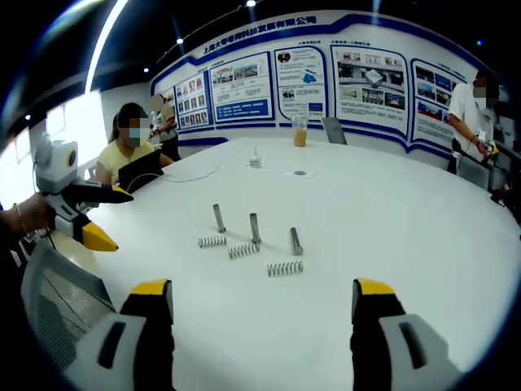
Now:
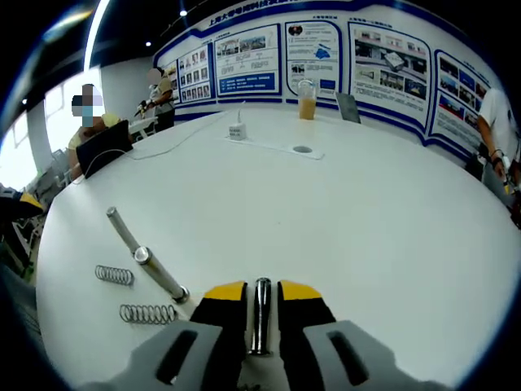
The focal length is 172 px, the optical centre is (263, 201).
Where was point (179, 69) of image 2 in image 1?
[176, 96]
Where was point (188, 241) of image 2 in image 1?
hidden
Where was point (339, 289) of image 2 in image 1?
[325, 231]
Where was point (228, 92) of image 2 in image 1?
[225, 118]
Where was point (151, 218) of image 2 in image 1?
[223, 215]
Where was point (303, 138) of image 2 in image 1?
[300, 164]
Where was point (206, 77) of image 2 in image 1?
[203, 104]
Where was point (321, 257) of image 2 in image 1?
[316, 221]
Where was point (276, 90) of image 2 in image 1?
[269, 116]
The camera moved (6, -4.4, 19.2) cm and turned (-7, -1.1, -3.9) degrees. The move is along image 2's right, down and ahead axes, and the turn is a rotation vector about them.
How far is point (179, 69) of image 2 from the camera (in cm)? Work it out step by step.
Match in image 1: (176, 96)
Lens distortion: too large to triangulate
Depth ≈ 242.2 cm
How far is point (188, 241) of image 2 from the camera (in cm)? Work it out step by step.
Match in image 1: hidden, so can't triangulate
Depth ≈ 15.8 cm
